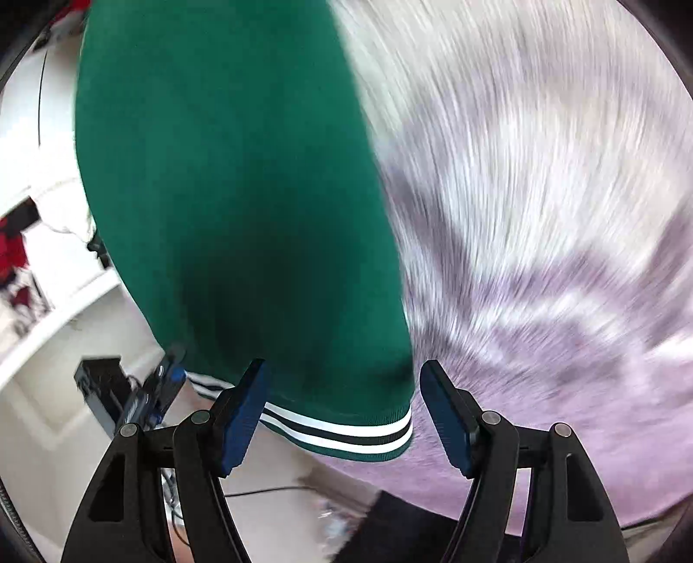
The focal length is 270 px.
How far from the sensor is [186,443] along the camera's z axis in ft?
0.198

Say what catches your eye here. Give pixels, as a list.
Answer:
- blanket (541,216)

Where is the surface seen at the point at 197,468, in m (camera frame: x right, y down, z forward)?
(-0.040, 0.048, 0.052)

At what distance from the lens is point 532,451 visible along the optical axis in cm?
5.8

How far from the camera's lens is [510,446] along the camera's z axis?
2.25 inches

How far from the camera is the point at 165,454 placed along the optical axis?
6.0cm

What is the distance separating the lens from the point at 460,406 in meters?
0.082

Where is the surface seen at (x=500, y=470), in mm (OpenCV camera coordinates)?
(41, 47, 50)

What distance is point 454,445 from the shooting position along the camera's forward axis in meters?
0.077

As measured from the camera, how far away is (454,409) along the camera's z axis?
0.268ft

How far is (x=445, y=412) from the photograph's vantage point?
8.9 cm
